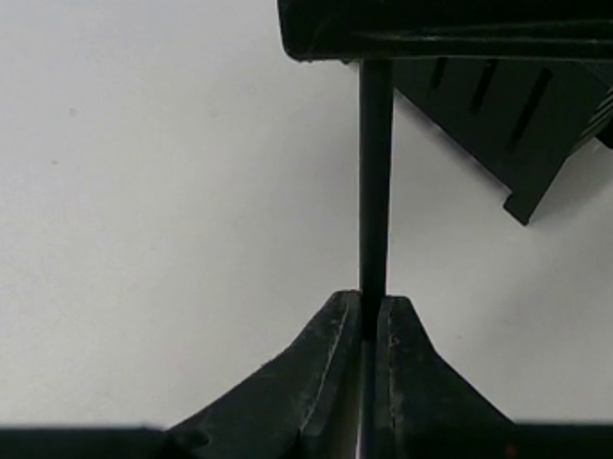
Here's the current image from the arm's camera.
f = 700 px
Query: Estimate the camera's range to pixel x=495, y=408. I need it in inches. Reply in plain English.
Result: Depth: 3.3 inches.
Query: What's the depth to pixel x=411, y=200? I need it in inches. Reply in plain English.
Result: Maybe 16.9 inches.
Query: From where this photo was taken, how far away is pixel x=124, y=134? I need it in inches. Reply in plain English.
Result: Estimated at 17.4 inches.
Query: For this image, is pixel x=522, y=365 less than 40 inches away from the camera? (yes/no)
Result: Yes
